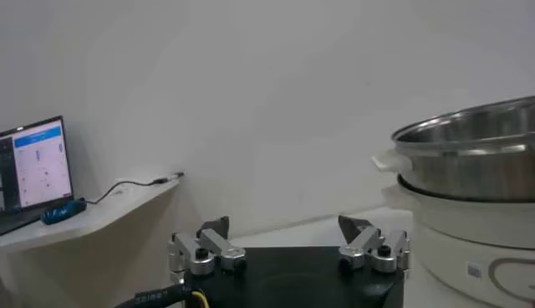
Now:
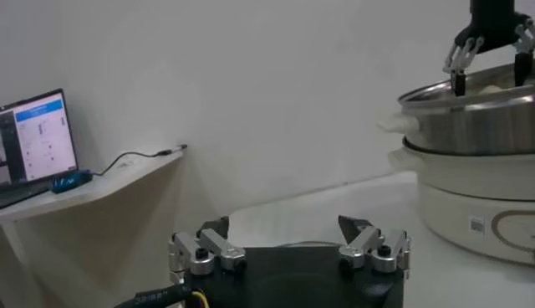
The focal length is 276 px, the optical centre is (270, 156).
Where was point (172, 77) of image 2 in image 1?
[171, 106]
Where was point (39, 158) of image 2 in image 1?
[35, 184]
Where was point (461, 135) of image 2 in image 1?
[454, 179]
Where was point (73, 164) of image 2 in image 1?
[68, 191]
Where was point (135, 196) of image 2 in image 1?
[130, 223]
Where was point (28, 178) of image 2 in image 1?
[22, 204]
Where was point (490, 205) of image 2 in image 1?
[486, 251]
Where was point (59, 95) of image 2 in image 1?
[58, 122]
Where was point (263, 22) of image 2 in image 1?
[261, 54]
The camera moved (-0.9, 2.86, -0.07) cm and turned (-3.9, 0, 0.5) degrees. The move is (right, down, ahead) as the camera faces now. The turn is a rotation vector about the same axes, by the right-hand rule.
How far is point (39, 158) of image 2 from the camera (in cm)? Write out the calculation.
Same point in image 1: (35, 184)
Lens distortion: small
Without the rotation = (35, 184) rotated by (3.9, 0, -0.5) degrees = (36, 167)
Disparity in y = 167 - 158 = 9 px, too small to triangulate
Depth: about 79.9 cm
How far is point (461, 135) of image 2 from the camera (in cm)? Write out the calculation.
Same point in image 1: (454, 179)
Lens distortion: small
Without the rotation = (454, 179) rotated by (3.9, 0, -0.5) degrees = (454, 159)
Disparity in y = 159 - 135 = 24 px
Pixels from centre = 159 - 156 = 3 px
Depth = (focal length * move down - pixels from centre * move ahead) / disparity = (276 * 2.86 - 3 * (-0.07)) / 24 = (789.36 - (-0.21)) / 24 = 789.57 / 24 = 32.9 cm
